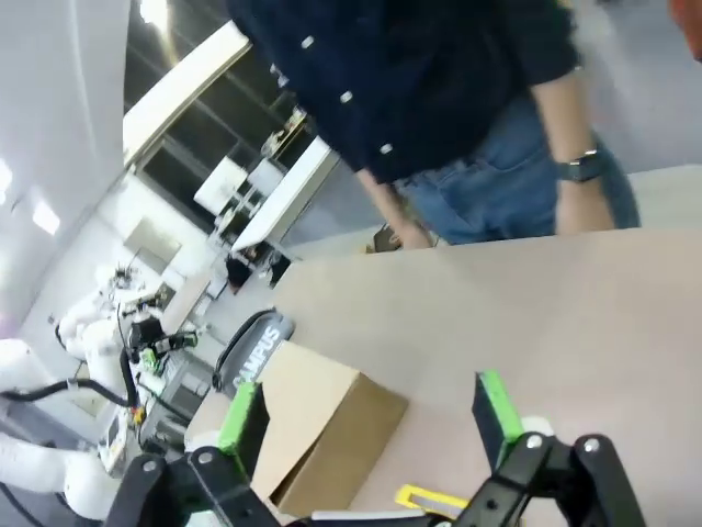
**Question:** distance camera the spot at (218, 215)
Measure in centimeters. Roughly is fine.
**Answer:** 473 cm.

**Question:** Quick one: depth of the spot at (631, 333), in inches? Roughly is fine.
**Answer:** 11 in.

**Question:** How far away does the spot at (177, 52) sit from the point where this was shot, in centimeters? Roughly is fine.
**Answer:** 525 cm.

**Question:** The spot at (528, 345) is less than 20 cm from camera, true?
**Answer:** No.

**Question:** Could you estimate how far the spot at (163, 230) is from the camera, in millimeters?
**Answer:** 5653 mm.

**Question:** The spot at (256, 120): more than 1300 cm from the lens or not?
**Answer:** No.

